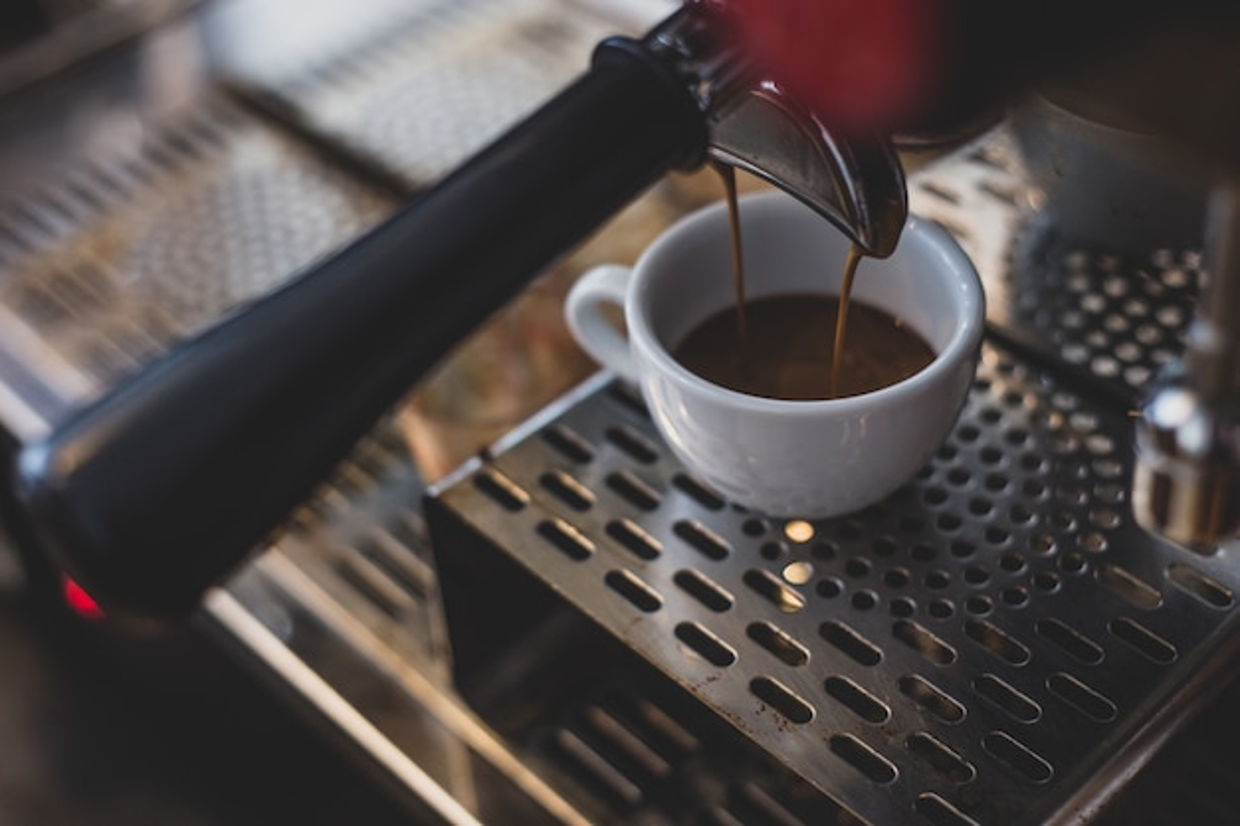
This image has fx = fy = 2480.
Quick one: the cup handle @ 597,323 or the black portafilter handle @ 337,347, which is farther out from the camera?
the cup handle

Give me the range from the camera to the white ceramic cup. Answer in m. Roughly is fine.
approx. 0.45 m

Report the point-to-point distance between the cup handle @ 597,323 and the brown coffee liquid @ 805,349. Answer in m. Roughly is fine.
approx. 0.04 m

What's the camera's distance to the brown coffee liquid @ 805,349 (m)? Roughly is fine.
approx. 0.48 m

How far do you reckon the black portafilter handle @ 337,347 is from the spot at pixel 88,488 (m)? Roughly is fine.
approx. 0.04 m

